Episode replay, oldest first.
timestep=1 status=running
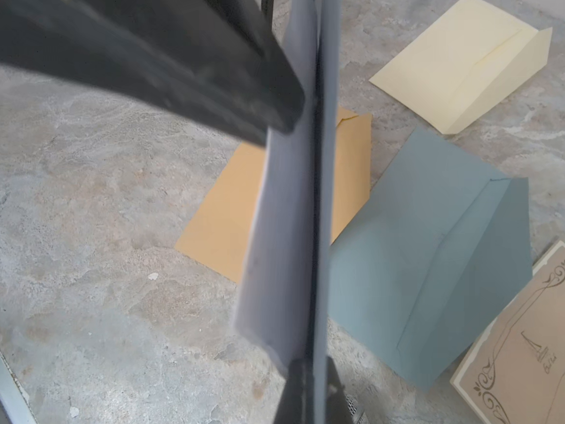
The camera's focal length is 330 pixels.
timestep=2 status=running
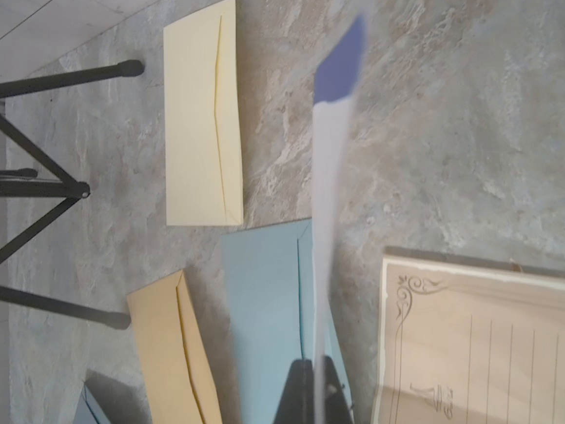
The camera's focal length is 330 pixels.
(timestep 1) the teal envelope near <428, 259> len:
223 millimeters
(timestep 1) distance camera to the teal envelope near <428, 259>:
313 millimeters
